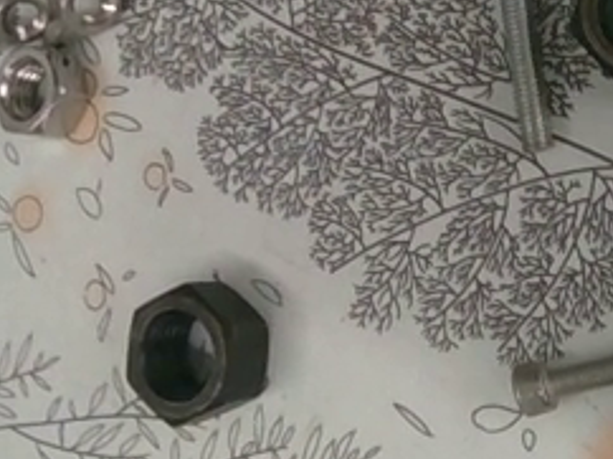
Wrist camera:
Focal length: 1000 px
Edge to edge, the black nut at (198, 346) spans 28 mm.
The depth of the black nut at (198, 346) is 194 mm.
